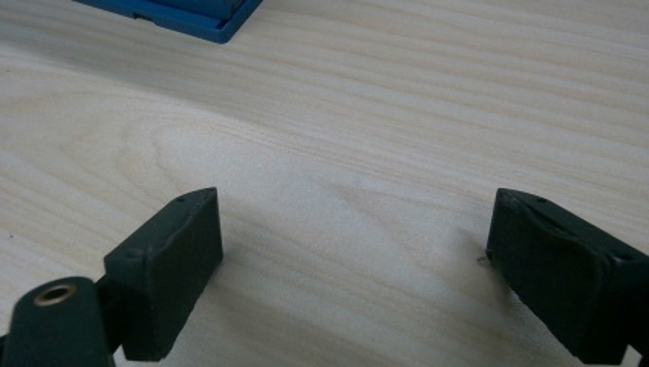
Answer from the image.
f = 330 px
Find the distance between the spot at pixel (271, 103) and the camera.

13.2 cm.

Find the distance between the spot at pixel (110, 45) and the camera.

15.0 cm.

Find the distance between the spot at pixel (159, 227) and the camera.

6.5 cm.

